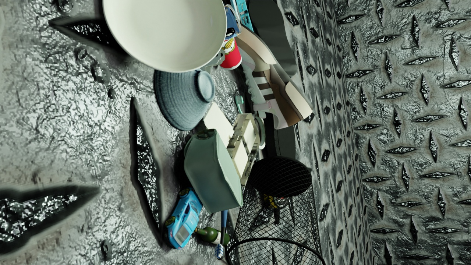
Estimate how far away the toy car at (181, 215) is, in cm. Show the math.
Endpoints: (195, 193), (171, 245)
Physical size ≈ 9.0 cm
Size in the image = √((195 − 171)² + (245 − 193)²) = 57 px
Focal length ≈ 340 px
Depth = focal length × physical size / size in the image = 340 × 9.0 / 57 = 53.7 cm
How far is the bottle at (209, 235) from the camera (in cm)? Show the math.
Endpoints: (194, 230), (229, 241)
Physical size ≈ 6.5 cm
Size in the image = √((229 − 194)² + (241 − 230)²) = 37 px
Depth = focal length × physical size / size in the image = 340 × 6.5 / 37 = 59.7 cm
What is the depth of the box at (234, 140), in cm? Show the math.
Endpoints: (213, 102), (245, 185)
Physical size ≈ 18.2 cm
Size in the image = √((245 − 213)² + (185 − 102)²) = 89 px
Depth = focal length × physical size / size in the image = 340 × 18.2 / 89 = 69.5 cm
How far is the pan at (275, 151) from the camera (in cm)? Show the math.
Endpoints: (278, 130), (278, 223)
Physical size ≈ 26.5 cm
Size in the image = 223 − 130 = 93 px
Depth = focal length × physical size / size in the image = 340 × 26.5 / 93 = 96.9 cm
